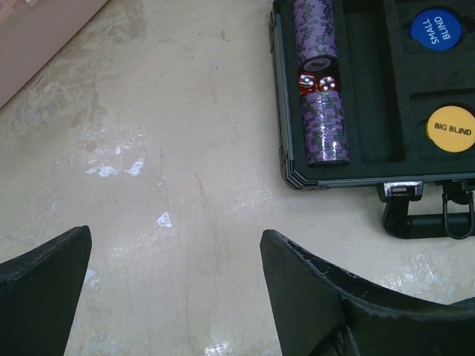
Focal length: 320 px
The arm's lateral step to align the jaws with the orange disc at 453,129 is 0.269 metres right.
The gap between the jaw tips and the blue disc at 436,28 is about 0.373 metres.
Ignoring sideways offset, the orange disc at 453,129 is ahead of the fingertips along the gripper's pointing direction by 0.171 metres.
